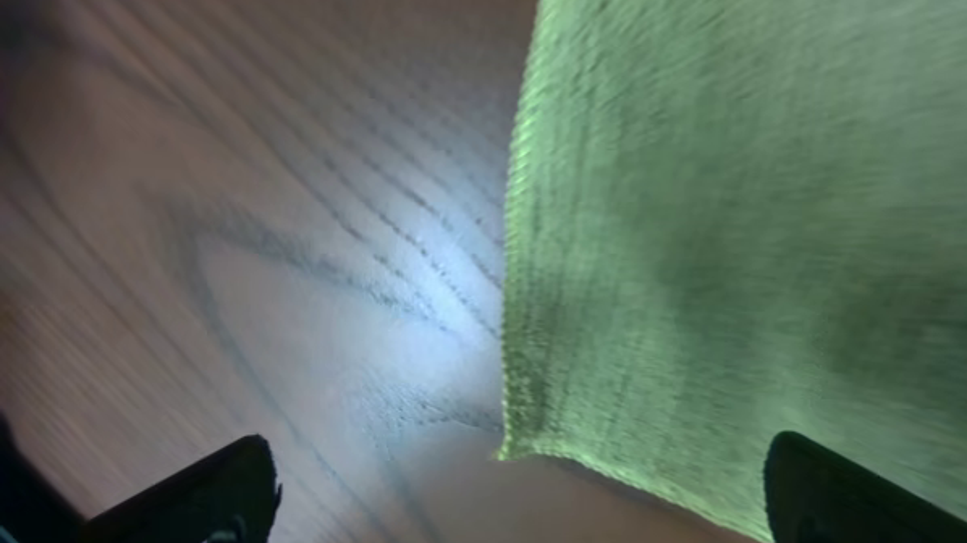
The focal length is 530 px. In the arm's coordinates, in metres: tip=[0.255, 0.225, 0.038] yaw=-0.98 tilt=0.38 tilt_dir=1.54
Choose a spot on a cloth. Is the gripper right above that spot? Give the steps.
Cloth: at (760, 238)
Spot straight below the gripper: (572, 372)
Gap right in the image ≈ 0.044 m
Gap up in the image ≈ 0.039 m
Image right, in the arm's axes = (cos(yaw), sin(yaw)) = (cos(-0.98), sin(-0.98)) = (0.557, -0.830)
Image up, in the arm's axes = (-sin(yaw), cos(yaw)) = (0.830, 0.557)
Move = gap right × image right + gap up × image up = 0.044 × (0.557, -0.830) + 0.039 × (0.830, 0.557) = (0.057, -0.015) m
Target = tip + move = (0.255, 0.225) + (0.057, -0.015) = (0.312, 0.210) m
Length of the move = √(0.057² + (-0.015)²) = 0.059 m
Lined up (within 0.02 m)? 0.059 ≥ 0.02, so no
